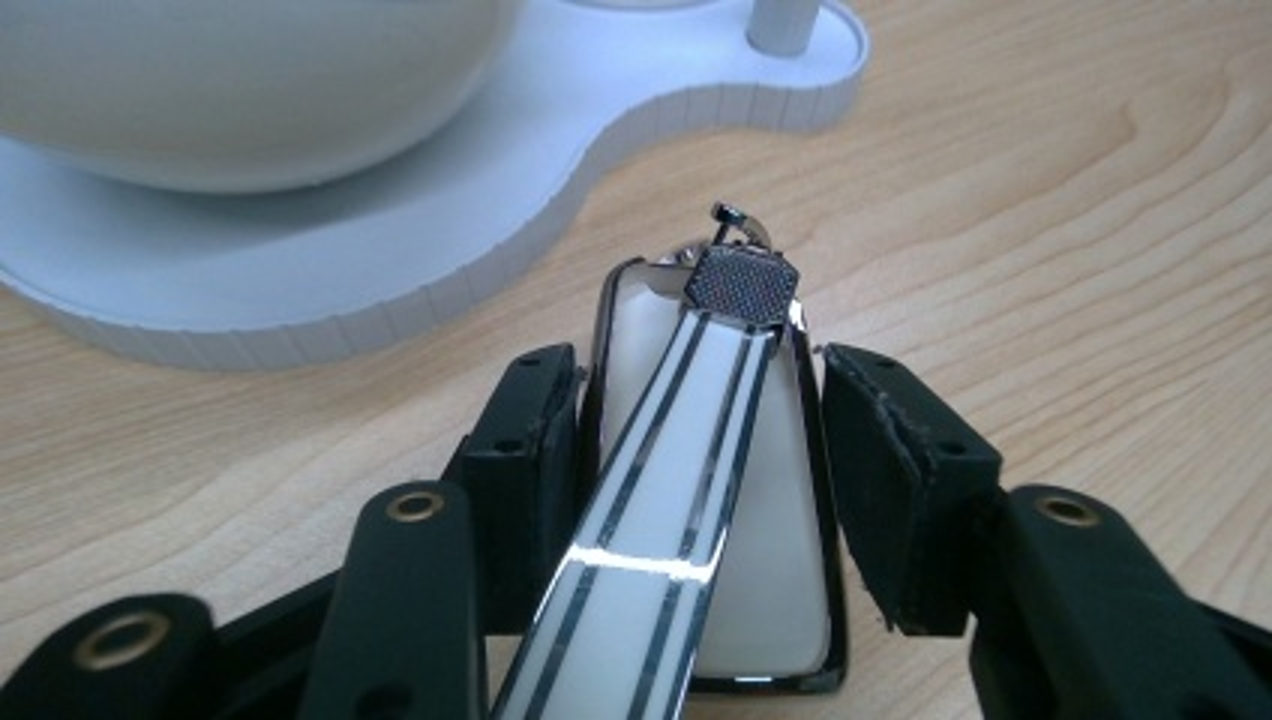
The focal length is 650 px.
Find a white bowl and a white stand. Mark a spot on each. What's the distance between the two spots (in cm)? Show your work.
White bowl: pixel (208, 97), depth: about 10.9 cm
White stand: pixel (289, 277), depth: about 14.8 cm
Offset across the image: about 2.6 cm
Depth offset = 14.8 - 10.9 = 3.9 cm
Total distance = sqrt(offset across the image^2 + depth offset^2) = sqrt(2.6^2 + 3.9^2) = 4.7 cm
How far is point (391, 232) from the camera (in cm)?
15.7
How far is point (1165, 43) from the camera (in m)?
0.24
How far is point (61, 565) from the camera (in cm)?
12.5
